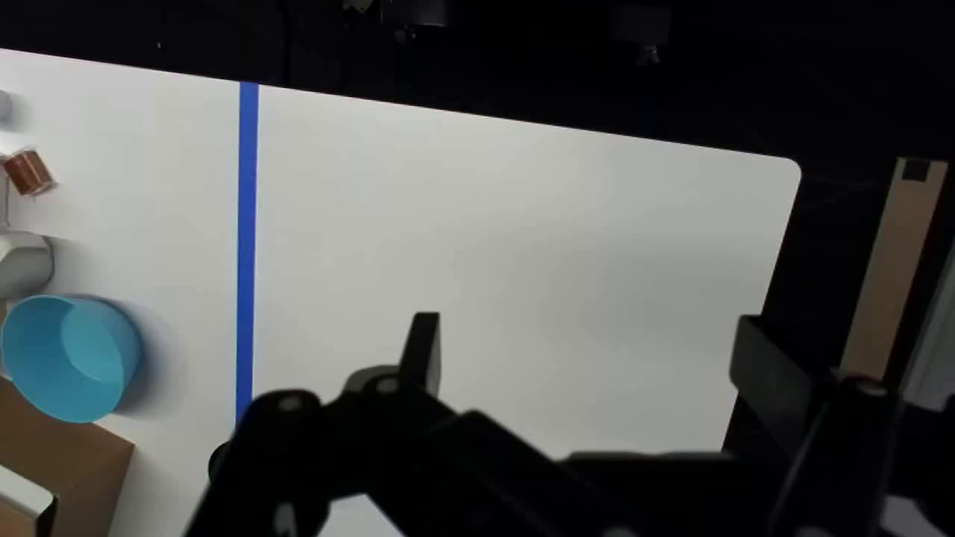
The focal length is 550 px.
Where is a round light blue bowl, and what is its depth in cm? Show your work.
Position in the image: (71, 347)
Edge pixels: (38, 408), (93, 299)
Size in the image = √((93 - 38)² + (408 - 299)²) = 122 px
Physical size ≈ 16.9 cm
Distance = focal length × physical size / size in the image = 550 × 16.9 / 122 = 76.2 cm
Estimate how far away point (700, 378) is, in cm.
63.9
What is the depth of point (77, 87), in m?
0.670
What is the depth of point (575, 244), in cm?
61.9
